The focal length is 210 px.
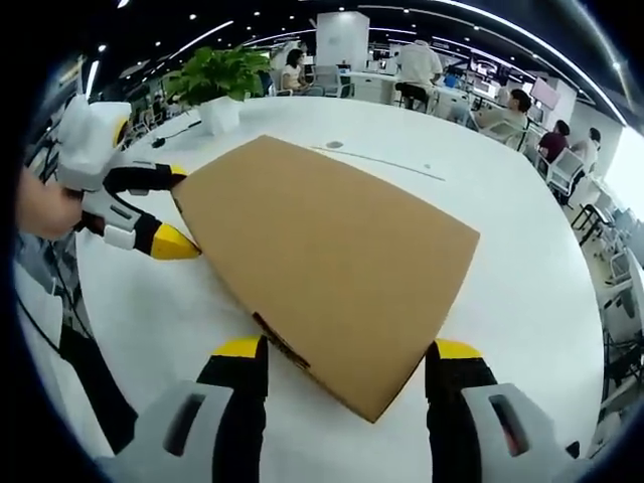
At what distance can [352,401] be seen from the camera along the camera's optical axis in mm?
77

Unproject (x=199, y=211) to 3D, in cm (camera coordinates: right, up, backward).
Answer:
(-12.1, 2.9, -15.4)

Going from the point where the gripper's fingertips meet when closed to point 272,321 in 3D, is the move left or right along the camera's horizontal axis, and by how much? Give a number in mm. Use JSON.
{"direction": "left", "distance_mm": 45}

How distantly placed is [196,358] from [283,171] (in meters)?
0.207

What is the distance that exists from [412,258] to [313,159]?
0.444 ft

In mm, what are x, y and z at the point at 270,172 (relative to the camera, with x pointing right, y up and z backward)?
(-64, 68, -183)

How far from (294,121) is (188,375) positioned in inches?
26.97

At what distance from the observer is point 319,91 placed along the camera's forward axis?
2.390 m

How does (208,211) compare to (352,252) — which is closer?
(352,252)

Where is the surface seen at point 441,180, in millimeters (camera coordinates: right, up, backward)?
(202, 128, -369)

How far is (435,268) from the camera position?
0.120 meters

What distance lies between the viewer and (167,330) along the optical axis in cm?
16.9

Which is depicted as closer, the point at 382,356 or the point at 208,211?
the point at 382,356

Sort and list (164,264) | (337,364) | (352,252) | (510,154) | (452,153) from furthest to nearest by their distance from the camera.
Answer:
(510,154) > (452,153) > (164,264) > (352,252) > (337,364)

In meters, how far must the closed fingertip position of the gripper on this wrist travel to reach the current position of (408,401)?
0.097

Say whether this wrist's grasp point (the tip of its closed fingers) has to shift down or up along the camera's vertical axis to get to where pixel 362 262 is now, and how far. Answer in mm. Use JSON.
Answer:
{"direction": "up", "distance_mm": 46}

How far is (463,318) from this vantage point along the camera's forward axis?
193 millimetres

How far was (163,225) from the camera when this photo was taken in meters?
0.132

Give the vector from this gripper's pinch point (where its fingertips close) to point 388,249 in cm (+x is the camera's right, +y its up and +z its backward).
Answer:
(2.0, 5.3, -0.1)

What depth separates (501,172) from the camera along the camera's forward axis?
0.442m

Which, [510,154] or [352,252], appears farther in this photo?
[510,154]

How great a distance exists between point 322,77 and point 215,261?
3.446 metres

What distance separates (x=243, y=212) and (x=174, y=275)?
17.1 centimetres

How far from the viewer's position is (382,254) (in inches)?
4.97

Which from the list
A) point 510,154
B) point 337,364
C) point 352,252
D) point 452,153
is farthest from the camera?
point 510,154

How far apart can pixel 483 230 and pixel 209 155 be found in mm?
625

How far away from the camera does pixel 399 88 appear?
1888 millimetres
